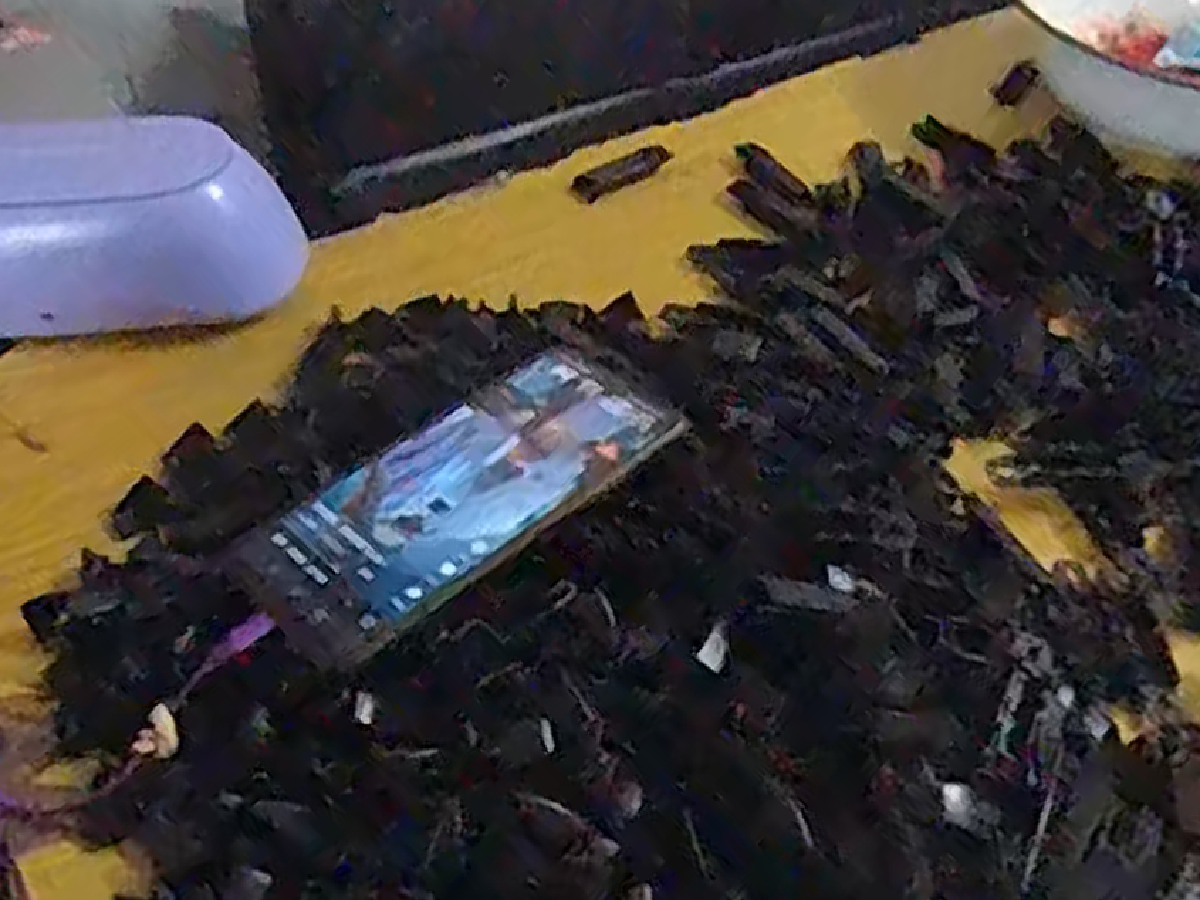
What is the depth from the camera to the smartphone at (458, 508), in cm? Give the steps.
Edges: (277, 620), (622, 375)
Physical size parallel to the image plane ≈ 15.6 cm
Size in pixels = √((622 − 277)² + (620 − 375)²) = 423 px
Focal length ≈ 1120 px
Depth = focal length × physical size / size in pixels = 1120 × 15.6 / 423 = 41.3 cm
